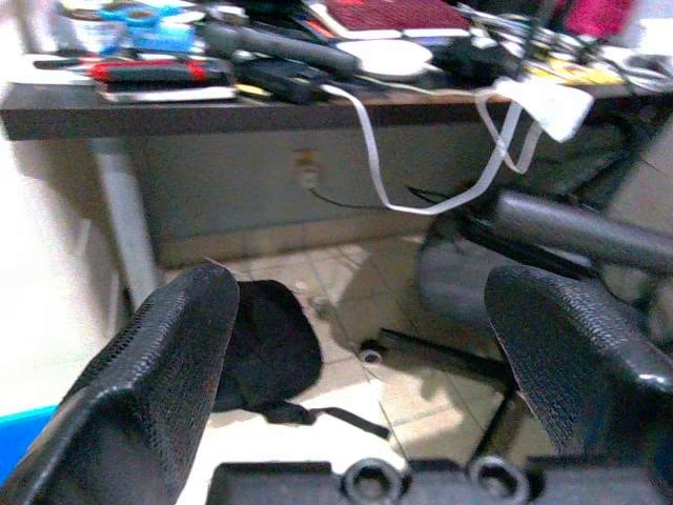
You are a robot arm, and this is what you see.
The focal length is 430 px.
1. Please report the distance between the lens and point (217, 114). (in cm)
About 48 centimetres
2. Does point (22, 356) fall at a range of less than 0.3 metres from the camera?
No
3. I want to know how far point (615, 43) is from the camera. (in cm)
About 87 centimetres
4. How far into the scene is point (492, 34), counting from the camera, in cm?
About 80 centimetres
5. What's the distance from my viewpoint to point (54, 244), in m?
About 0.57 metres
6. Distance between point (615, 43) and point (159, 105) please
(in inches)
About 35 inches
